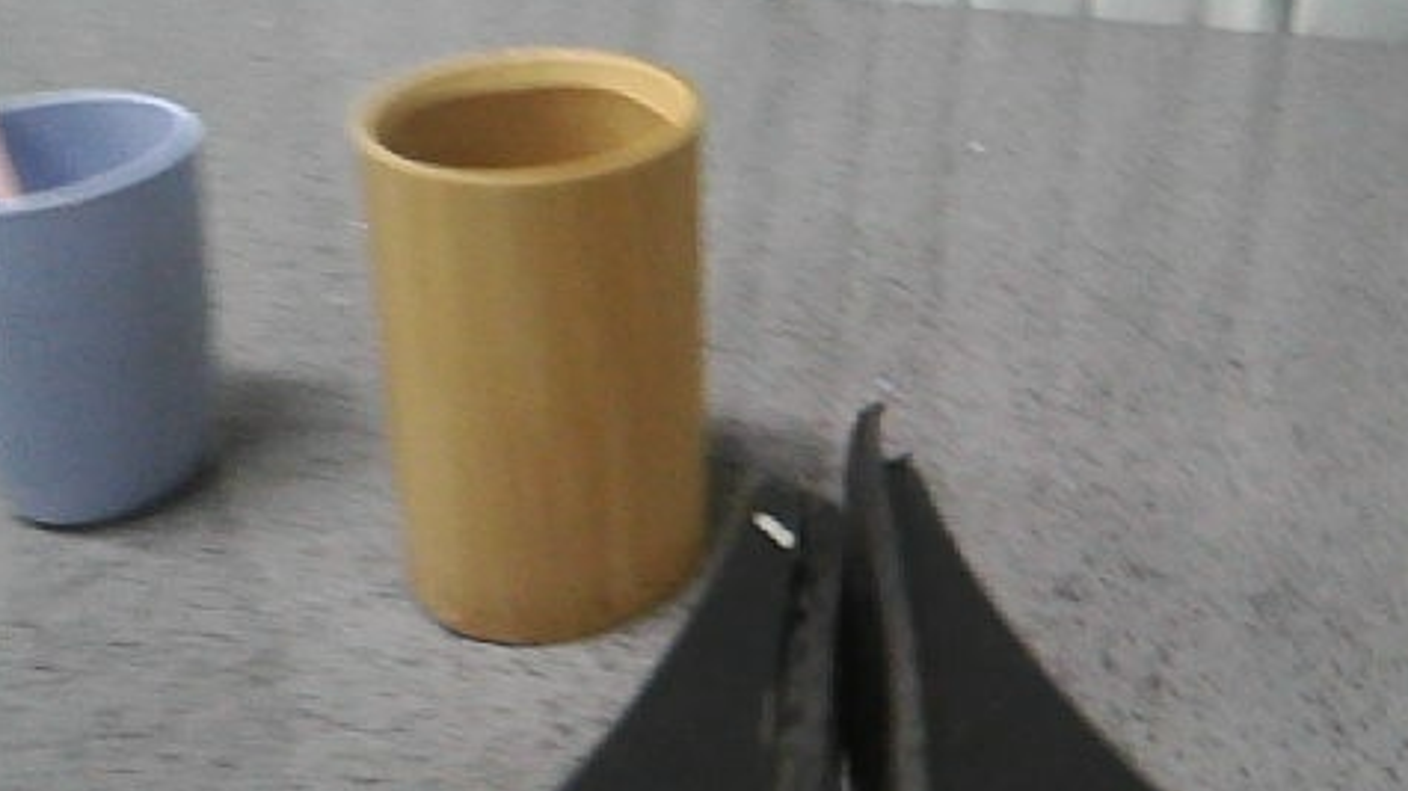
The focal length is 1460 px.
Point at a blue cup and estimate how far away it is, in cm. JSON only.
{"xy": [57, 297], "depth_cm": 36.8}
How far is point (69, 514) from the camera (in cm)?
40.3
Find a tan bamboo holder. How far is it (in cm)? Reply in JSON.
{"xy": [532, 176], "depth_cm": 31.3}
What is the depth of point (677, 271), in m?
0.34
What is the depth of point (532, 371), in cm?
33.0
